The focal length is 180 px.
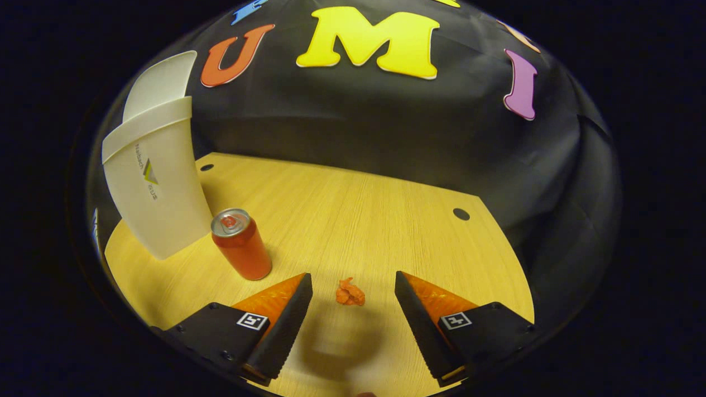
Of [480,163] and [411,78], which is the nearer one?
[411,78]

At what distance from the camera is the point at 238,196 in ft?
1.247

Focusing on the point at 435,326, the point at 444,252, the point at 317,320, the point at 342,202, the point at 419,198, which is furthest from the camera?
the point at 419,198

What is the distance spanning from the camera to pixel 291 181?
1.527ft

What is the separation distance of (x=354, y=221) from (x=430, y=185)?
0.333 meters

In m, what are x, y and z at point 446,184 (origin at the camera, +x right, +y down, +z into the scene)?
(0.314, -0.055, 0.537)

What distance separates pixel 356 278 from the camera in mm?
251

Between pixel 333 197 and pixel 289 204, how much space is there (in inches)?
4.19

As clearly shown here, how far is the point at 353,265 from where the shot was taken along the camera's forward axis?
0.891 ft

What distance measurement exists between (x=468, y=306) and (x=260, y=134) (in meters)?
0.643

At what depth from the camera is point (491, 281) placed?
242 mm

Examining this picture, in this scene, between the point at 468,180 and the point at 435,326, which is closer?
the point at 435,326

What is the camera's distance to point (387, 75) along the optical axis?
1.103 feet

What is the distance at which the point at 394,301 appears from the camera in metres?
0.220

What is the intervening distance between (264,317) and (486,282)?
14.84 inches

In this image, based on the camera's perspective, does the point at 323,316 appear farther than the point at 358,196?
No

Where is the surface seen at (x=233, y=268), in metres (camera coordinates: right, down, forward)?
(-0.191, 0.125, 0.216)

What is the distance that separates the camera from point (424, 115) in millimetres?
393

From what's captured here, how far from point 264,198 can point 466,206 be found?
56.8cm

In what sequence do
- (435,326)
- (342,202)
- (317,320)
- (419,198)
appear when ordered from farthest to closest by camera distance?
(419,198), (342,202), (317,320), (435,326)

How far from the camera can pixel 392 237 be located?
336 millimetres

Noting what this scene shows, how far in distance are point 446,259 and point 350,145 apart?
1.361ft

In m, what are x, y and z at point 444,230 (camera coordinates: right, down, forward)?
(0.214, 0.083, 0.372)
